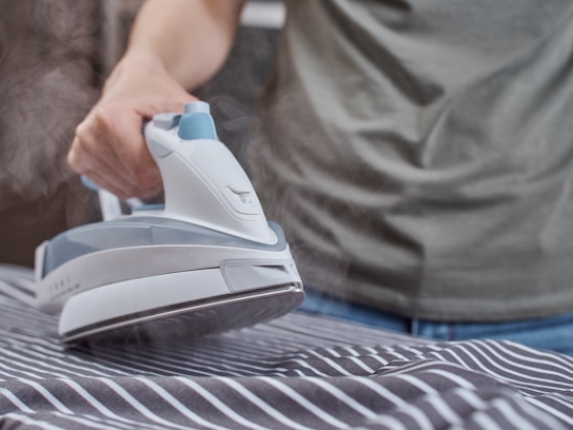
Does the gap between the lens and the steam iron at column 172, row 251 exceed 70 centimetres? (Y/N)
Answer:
Y
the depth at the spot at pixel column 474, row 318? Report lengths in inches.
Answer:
Depth: 46.0 inches.
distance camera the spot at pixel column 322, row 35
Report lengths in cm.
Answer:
Looks like 122.0 centimetres.
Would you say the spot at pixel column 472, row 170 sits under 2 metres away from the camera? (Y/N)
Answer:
Y
